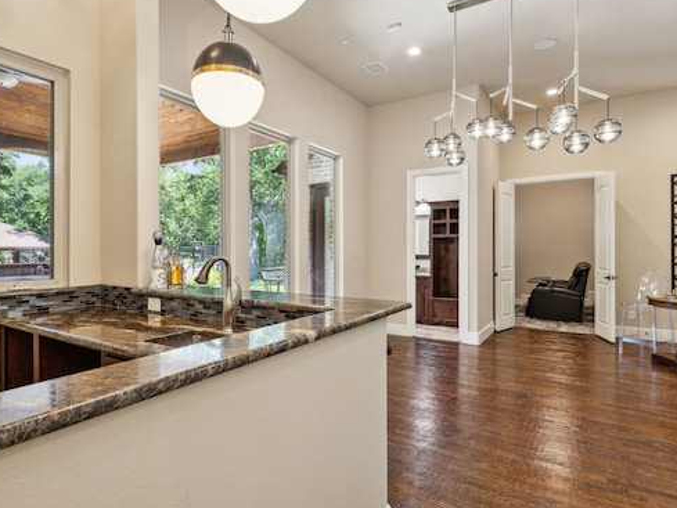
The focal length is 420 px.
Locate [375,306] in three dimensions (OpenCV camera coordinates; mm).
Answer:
(167, 241, 1944)

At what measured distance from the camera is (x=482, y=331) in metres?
5.80

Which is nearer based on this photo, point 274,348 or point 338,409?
point 274,348

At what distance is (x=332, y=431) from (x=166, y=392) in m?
0.79

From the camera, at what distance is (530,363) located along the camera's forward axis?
187 inches

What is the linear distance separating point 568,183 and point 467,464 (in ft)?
23.8

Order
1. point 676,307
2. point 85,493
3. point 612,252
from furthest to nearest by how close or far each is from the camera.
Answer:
point 612,252 → point 676,307 → point 85,493

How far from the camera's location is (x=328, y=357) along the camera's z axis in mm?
1504

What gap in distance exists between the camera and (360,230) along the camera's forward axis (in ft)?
20.2

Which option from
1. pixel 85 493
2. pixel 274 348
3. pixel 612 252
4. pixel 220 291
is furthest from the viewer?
pixel 612 252

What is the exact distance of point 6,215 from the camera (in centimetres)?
243

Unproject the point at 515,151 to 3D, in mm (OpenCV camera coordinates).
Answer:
(2812, -1637, 6912)

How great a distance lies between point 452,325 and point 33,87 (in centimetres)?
611

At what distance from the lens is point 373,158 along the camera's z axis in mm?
6380

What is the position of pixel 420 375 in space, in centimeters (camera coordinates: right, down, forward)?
(80, 121, 425)

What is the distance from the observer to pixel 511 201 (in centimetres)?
675

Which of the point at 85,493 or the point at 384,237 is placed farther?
the point at 384,237

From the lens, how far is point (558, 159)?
21.4 ft

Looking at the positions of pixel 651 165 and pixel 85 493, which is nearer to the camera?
pixel 85 493

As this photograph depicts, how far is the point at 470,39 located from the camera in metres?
4.34

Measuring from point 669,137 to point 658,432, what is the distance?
4.58 m

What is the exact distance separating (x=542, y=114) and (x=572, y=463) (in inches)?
223

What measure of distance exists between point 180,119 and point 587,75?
486cm
